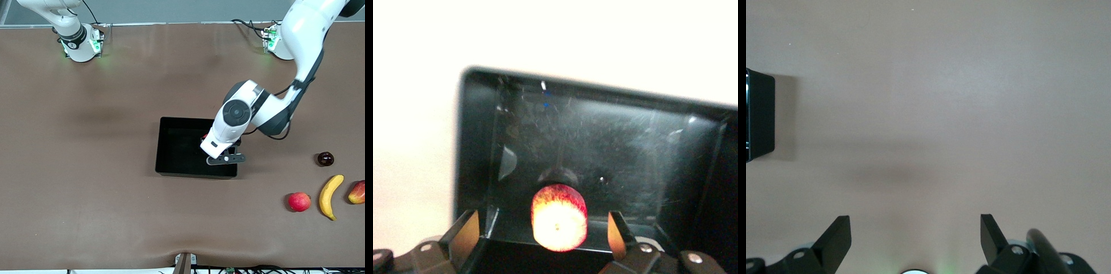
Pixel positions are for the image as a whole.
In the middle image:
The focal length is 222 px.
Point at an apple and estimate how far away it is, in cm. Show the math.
Pixel: (558, 216)
Opposite edges: (559, 184), (559, 251)
Apparent size = 251 - 184 = 67 px
True size ≈ 7.9 cm
Distance from the camera = focal length × true size / apparent size = 222 × 7.9 / 67 = 26.2 cm
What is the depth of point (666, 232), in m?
0.320
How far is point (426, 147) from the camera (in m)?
0.292
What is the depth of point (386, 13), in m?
0.259
